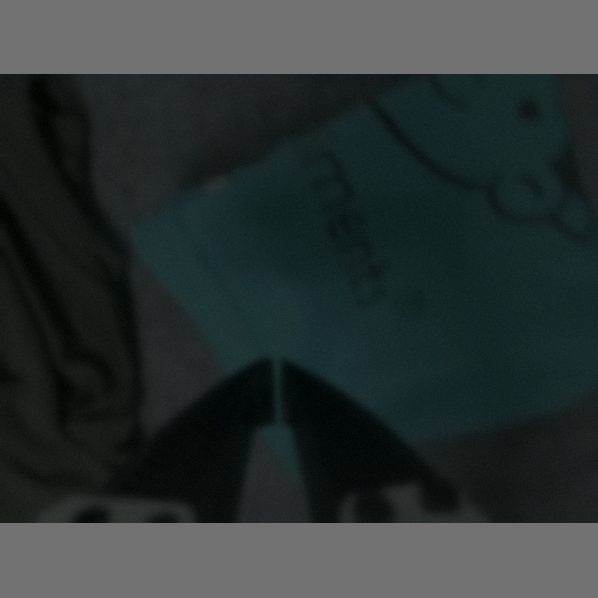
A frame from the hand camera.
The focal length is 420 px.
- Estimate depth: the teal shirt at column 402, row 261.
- The camera is 16.3 cm from the teal shirt at column 402, row 261.
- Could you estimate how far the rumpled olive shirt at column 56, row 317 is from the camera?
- That's 19.0 cm.
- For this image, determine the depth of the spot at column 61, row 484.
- Estimated at 21.6 cm.
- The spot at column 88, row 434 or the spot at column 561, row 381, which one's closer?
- Pretty sure it's the spot at column 561, row 381.
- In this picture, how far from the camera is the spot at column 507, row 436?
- Around 20.8 cm.
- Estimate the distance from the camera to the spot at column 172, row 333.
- The spot at column 172, row 333 sits about 20.5 cm away.
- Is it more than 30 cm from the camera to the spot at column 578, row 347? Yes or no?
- no
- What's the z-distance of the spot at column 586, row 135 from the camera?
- The depth is 17.8 cm.
